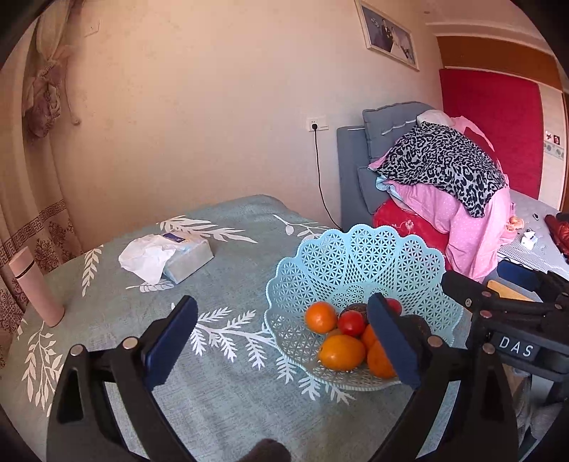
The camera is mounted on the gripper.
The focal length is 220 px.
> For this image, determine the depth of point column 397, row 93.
1611 mm
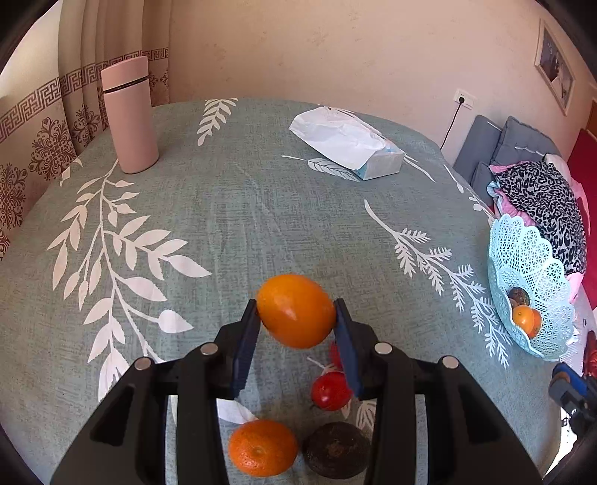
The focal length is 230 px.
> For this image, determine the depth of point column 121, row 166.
249 mm
